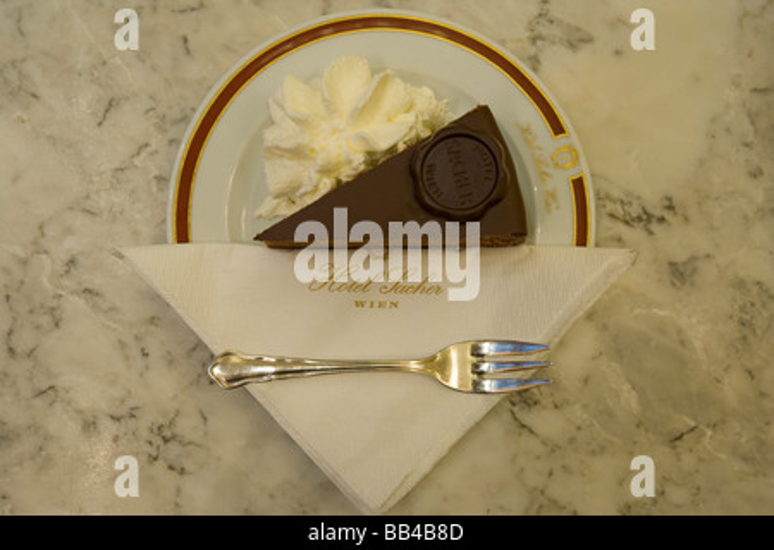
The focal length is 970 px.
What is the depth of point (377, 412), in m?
0.439
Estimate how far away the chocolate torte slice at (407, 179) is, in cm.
42.8
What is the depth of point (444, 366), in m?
0.437
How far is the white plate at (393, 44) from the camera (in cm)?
45.5
